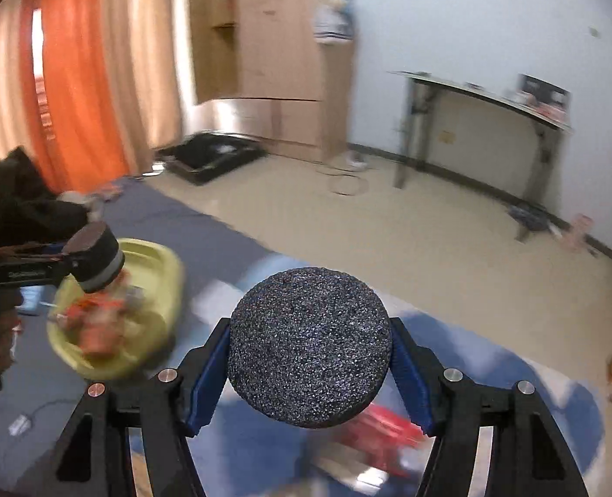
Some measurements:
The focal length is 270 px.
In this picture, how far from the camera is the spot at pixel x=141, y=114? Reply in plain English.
Approximately 1.62 m.
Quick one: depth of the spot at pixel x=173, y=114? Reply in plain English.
That's 1.79 m.
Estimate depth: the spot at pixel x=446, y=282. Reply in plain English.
It's roughly 1.05 m from the lens.
